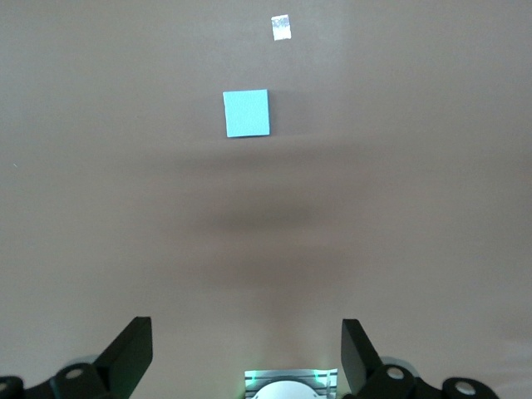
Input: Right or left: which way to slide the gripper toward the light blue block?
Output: left
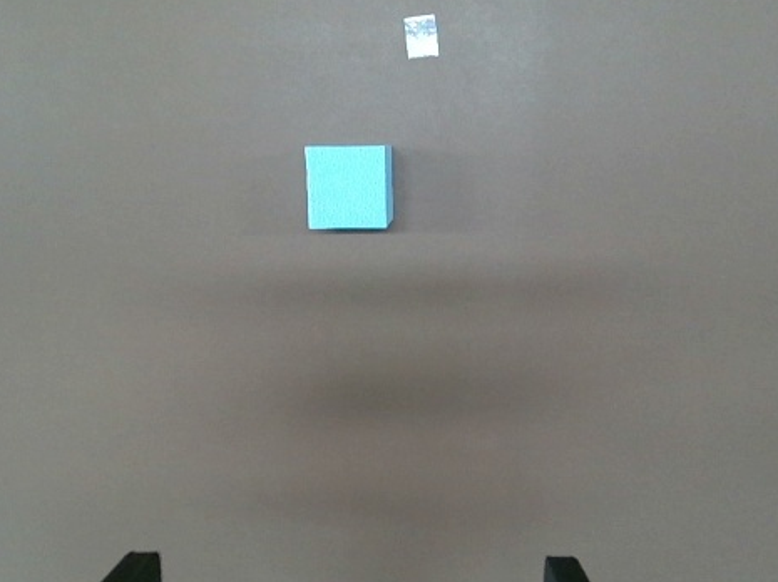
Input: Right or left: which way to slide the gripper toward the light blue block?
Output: left
